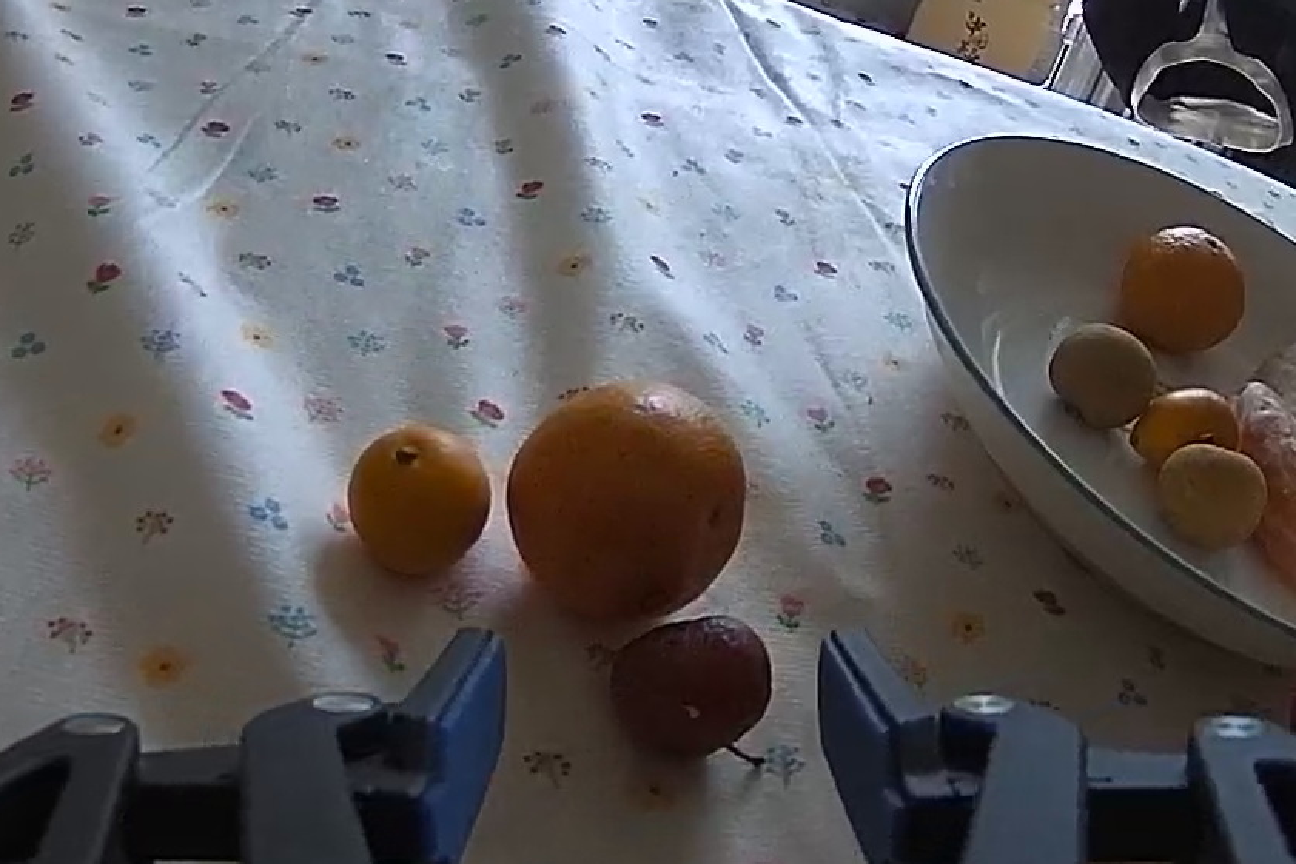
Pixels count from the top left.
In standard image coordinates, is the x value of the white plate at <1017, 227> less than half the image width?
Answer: No
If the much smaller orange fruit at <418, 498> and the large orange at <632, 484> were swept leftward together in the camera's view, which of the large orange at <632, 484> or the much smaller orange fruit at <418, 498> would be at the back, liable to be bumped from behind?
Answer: The large orange
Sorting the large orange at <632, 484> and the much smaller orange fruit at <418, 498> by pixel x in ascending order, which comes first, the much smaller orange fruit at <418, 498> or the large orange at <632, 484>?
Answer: The much smaller orange fruit
